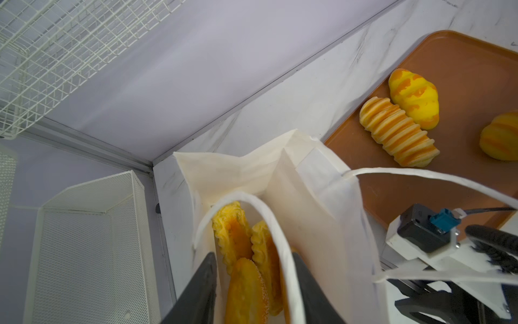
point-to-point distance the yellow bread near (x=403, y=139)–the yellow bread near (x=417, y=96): 8.6 cm.
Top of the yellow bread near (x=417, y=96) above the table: 4.3 cm.
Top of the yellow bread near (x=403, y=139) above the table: 4.6 cm.
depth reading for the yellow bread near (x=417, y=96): 33.2 cm.
